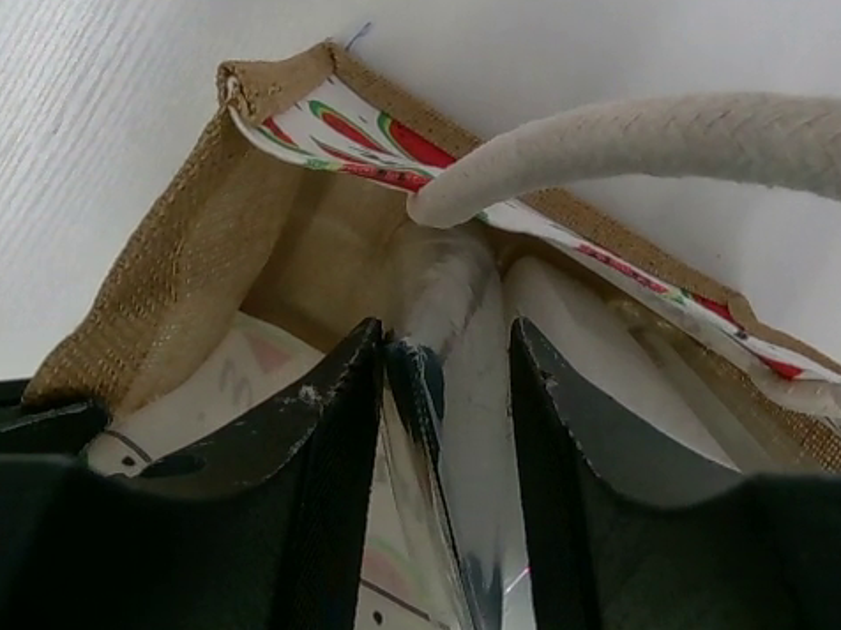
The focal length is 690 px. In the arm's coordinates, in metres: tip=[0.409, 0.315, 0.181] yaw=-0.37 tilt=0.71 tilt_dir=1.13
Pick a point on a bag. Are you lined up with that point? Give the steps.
Bag: at (181, 263)
Spot straight below the gripper: (426, 220)
Error right in the image ≈ -0.067 m
Error up in the image ≈ 0.006 m (as if seen from straight overhead; perspective puts the point's pixel below the landing spot)
Image right, in the arm's axes = (cos(yaw), sin(yaw)) = (cos(-0.37), sin(-0.37)) = (0.932, -0.362)
Image up, in the arm's axes = (-sin(yaw), cos(yaw)) = (0.362, 0.932)
Move = error right × image right + error up × image up = -0.067 × (0.932, -0.362) + 0.006 × (0.362, 0.932) = (-0.060, 0.030) m
Goal = tip + move = (0.409, 0.315) + (-0.060, 0.030) = (0.349, 0.345) m
Length of the move = √((-0.060)² + 0.030²) = 0.067 m
Lined up (within 0.02 m)? 0.067 ≥ 0.02, so no
